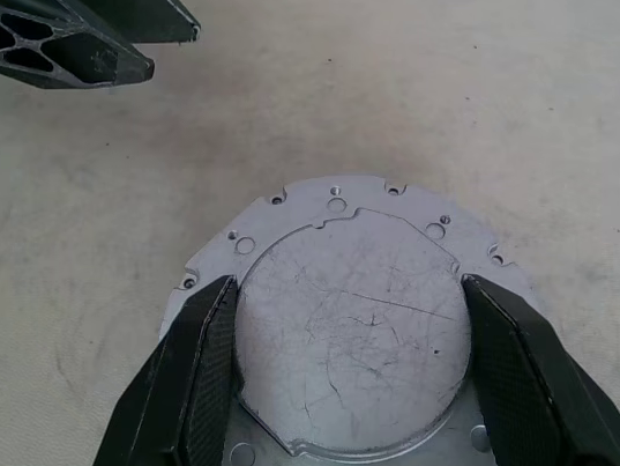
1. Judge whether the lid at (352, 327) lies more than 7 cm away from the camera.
Yep.
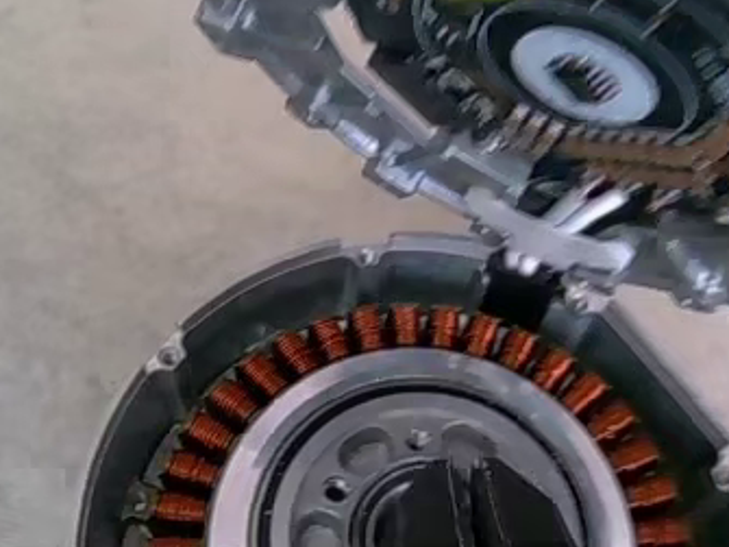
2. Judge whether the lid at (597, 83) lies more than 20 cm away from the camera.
Nope.
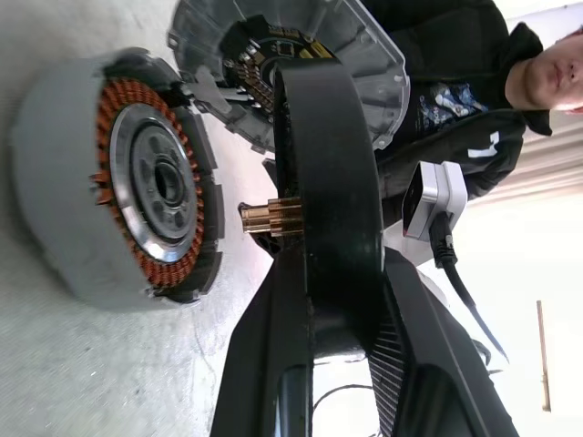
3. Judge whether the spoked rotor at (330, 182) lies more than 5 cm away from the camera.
Yep.
